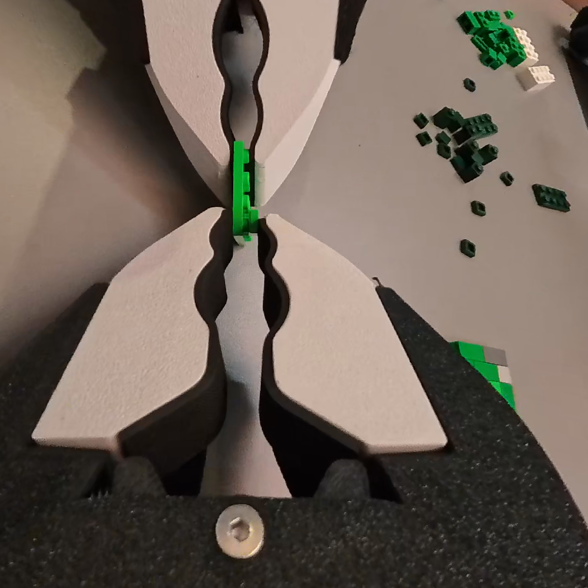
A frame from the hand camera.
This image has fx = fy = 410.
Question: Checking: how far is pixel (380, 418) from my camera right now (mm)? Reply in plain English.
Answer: Measured from the camera, pixel (380, 418) is 72 mm away.

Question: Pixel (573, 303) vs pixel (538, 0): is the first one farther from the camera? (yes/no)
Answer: no

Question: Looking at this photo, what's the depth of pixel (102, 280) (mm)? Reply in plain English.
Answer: The distance between the lens and pixel (102, 280) is 131 mm.

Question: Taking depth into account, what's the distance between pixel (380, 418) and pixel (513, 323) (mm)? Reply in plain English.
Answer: A straight line from pixel (380, 418) to pixel (513, 323) would be 202 mm long.

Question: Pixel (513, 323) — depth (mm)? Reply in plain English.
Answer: In this image, the depth of pixel (513, 323) is roughly 245 mm.

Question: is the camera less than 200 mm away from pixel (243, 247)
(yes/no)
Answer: yes

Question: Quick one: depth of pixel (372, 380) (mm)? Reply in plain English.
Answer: The range from the camera to pixel (372, 380) is 77 mm.

